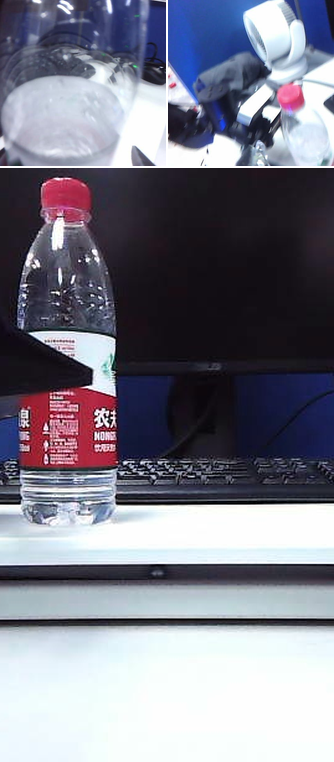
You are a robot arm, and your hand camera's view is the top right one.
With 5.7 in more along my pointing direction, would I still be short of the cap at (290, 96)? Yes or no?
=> No
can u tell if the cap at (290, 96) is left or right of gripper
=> right
